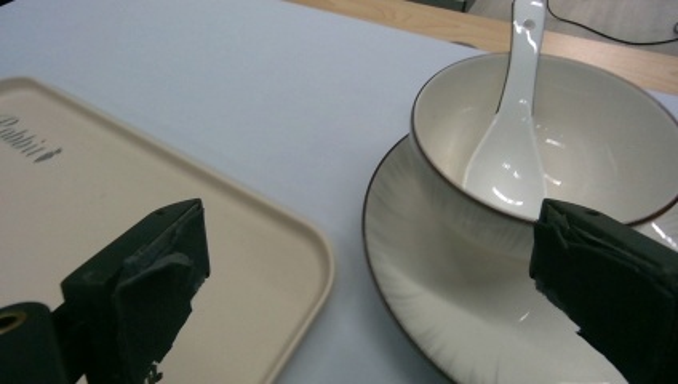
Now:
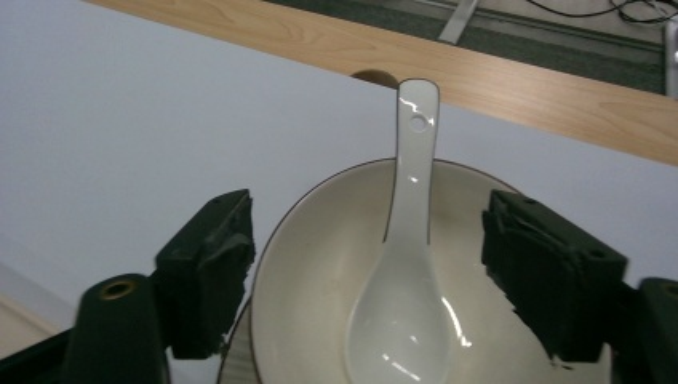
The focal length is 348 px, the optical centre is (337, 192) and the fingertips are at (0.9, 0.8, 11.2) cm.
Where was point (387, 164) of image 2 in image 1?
[502, 57]
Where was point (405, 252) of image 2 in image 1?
[512, 123]
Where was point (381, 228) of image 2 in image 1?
[494, 104]
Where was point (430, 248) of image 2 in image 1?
[533, 119]
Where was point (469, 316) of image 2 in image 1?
[559, 166]
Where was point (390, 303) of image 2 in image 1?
[500, 152]
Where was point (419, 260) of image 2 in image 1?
[524, 126]
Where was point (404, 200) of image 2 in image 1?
[515, 81]
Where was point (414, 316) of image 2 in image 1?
[518, 161]
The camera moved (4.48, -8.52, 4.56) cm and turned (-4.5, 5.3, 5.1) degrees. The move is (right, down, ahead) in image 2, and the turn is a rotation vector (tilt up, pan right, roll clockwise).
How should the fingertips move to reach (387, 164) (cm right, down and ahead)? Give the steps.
Match in image 1: (502, 57)
Lens distortion: small
Corrected for the turn = (502, 57) rotated by (4.5, -5.3, -5.1) degrees = (456, 17)
Shift in y = 17 − 164 = -147 px
Pixels from centre = 17 − 192 = -175 px
Depth = (focal length × move down − pixels from centre × move ahead) / shift = (348 × (-8.52) − (-175) × 4.56) / (-147) = (-2964.96 − (-798)) / (-147) = -2166.96 / (-147) = 14.7 cm
Right of the camera = (x − centre x) × depth / focal length = (387 − 337) × 14.7 / 348 = 2.1 cm
Down from the camera = (y − centre y) × depth / focal length = (164 − 192) × 14.7 / 348 = -1.2 cm
Offset = (right, down, depth) − fingertips = (2.1, -1.2, 14.7) − (0.9, 0.8, 11.2) = (1.2, -2.0, 3.5) cm
Between the fingers? no
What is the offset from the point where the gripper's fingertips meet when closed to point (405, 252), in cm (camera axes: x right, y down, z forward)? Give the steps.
Match in image 1: (512, 123)
Lens distortion: small
Corrected for the turn = (512, 123) rotated by (4.5, -5.3, -5.1) degrees = (469, 84)
Shift in y = 84 − 252 = -168 px
Pixels from centre = 84 − 192 = -108 px
Depth = (focal length × move down − pixels from centre × move ahead) / shift = (348 × (-8.52) − (-108) × 4.56) / (-168) = (-2964.96 − (-492.48)) / (-168) = -2472.48 / (-168) = 14.7 cm
Right of the camera = (x − centre x) × depth / focal length = (405 − 337) × 14.7 / 348 = 2.9 cm
Down from the camera = (y − centre y) × depth / focal length = (252 − 192) × 14.7 / 348 = 2.5 cm
Offset = (right, down, depth) − fingertips = (2.9, 2.5, 14.7) − (0.9, 0.8, 11.2) = (2.0, 1.7, 3.5) cm
Between the fingers? no
